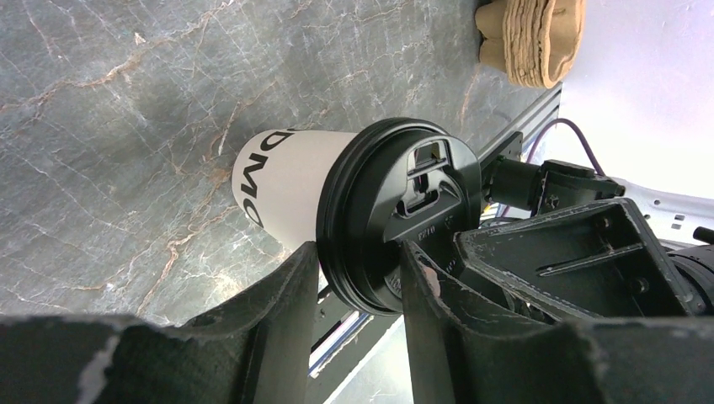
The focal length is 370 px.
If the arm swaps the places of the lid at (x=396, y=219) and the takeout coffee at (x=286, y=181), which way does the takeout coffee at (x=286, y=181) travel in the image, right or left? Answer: right
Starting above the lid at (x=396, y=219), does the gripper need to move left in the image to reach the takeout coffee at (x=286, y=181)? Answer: yes
